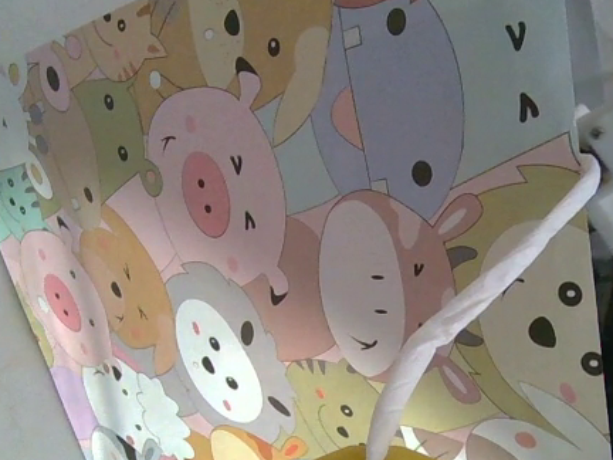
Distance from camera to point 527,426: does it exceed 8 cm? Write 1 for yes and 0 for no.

1

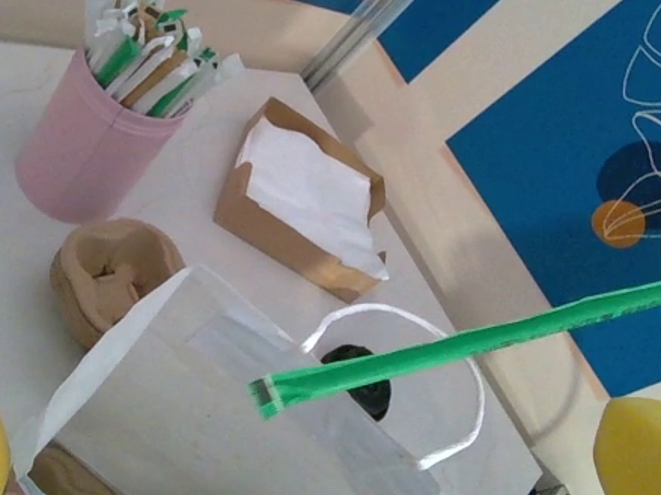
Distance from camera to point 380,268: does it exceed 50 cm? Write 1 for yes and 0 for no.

1

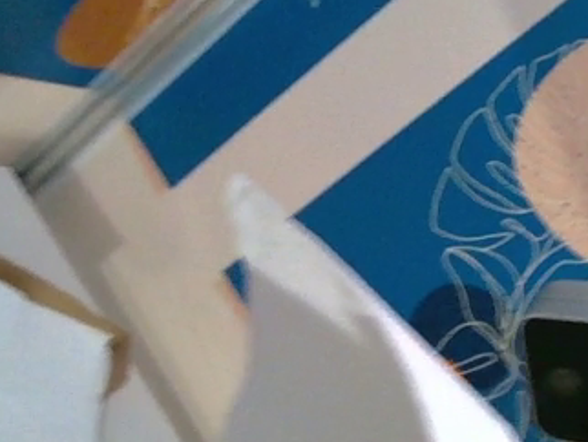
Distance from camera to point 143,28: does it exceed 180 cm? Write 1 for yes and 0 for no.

0

